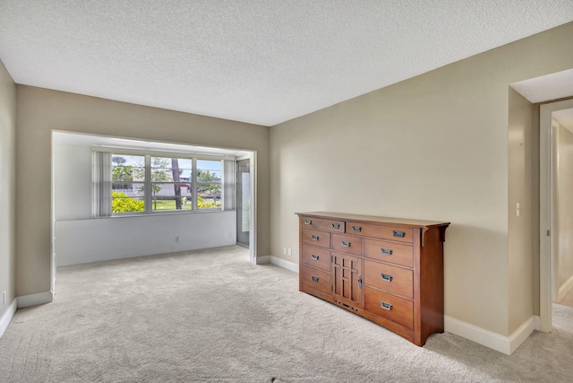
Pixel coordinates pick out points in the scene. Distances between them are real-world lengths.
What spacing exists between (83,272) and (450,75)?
5.98 meters

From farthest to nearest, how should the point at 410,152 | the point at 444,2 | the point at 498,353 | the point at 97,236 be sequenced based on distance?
the point at 97,236, the point at 410,152, the point at 498,353, the point at 444,2

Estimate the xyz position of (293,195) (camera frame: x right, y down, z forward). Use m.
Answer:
(0.12, 0.06, 4.88)

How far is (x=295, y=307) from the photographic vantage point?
3.29m

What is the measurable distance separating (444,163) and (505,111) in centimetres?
64

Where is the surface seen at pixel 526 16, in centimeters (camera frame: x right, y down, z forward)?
(169, -123, 198)

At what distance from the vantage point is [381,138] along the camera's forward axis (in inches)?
133

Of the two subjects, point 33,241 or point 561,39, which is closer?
point 561,39

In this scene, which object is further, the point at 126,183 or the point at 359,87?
the point at 126,183

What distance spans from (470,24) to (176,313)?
3797 mm

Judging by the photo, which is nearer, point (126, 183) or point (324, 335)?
point (324, 335)

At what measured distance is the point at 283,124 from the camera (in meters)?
5.08

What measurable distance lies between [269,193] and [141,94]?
2.70 m

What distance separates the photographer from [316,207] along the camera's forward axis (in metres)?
4.41

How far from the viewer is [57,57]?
104 inches

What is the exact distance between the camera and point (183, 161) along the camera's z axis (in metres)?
6.69

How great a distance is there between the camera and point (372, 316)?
2.87m

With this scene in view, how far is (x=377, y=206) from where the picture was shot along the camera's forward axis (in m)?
3.43

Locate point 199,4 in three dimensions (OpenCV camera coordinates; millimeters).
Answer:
(-576, -1235, 1855)

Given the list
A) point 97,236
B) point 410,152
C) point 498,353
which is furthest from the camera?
point 97,236

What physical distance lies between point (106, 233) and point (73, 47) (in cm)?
419

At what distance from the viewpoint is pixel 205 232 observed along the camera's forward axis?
6.67m

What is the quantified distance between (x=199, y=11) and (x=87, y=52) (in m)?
1.33
